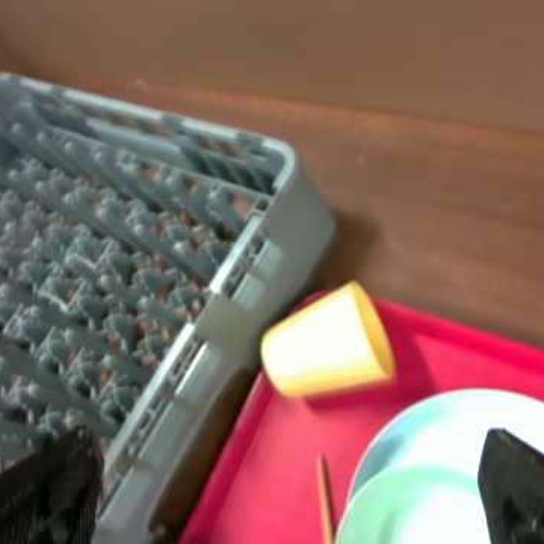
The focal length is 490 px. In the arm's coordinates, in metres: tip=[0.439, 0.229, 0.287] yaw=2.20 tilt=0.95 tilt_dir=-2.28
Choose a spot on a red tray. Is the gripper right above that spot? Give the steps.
Red tray: at (256, 508)
Where the gripper would land: (416, 507)
Error right in the image ≈ -0.122 m
Error up in the image ≈ 0.000 m
Image right, in the arm's axes = (cos(yaw), sin(yaw)) = (cos(2.20), sin(2.20)) = (-0.589, 0.808)
Image up, in the arm's axes = (-sin(yaw), cos(yaw)) = (-0.808, -0.589)
Move = error right × image right + error up × image up = -0.122 × (-0.589, 0.808) + 0.000 × (-0.808, -0.589) = (0.072, -0.099) m
Goal = tip + move = (0.439, 0.229) + (0.072, -0.099) = (0.511, 0.130) m
Length of the move = √(0.072² + (-0.099)²) = 0.122 m
Lined up (within 0.02 m)? 0.122 ≥ 0.02, so no
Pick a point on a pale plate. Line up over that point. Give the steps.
Pale plate: at (434, 437)
Where the gripper would land: (416, 507)
Error right in the image ≈ 0.017 m
Error up in the image ≈ 0.046 m
Image right, in the arm's axes = (cos(yaw), sin(yaw)) = (cos(2.20), sin(2.20)) = (-0.589, 0.808)
Image up, in the arm's axes = (-sin(yaw), cos(yaw)) = (-0.808, -0.589)
Move = error right × image right + error up × image up = 0.017 × (-0.589, 0.808) + 0.046 × (-0.808, -0.589) = (-0.047, -0.013) m
Goal = tip + move = (0.439, 0.229) + (-0.047, -0.013) = (0.392, 0.216) m
Length of the move = √((-0.047)² + (-0.013)²) = 0.049 m
Already lined up (within 0.02 m)? 0.049 ≥ 0.02, so no
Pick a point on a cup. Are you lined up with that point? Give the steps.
Cup: at (327, 349)
Where the gripper would land: (416, 507)
Error right in the image ≈ -0.046 m
Error up in the image ≈ 0.099 m
Image right, in the arm's axes = (cos(yaw), sin(yaw)) = (cos(2.20), sin(2.20)) = (-0.589, 0.808)
Image up, in the arm's axes = (-sin(yaw), cos(yaw)) = (-0.808, -0.589)
Move = error right × image right + error up × image up = -0.046 × (-0.589, 0.808) + 0.099 × (-0.808, -0.589) = (-0.053, -0.095) m
Goal = tip + move = (0.439, 0.229) + (-0.053, -0.095) = (0.386, 0.134) m
Length of the move = √((-0.053)² + (-0.095)²) = 0.109 m
Lined up (within 0.02 m)? 0.109 ≥ 0.02, so no
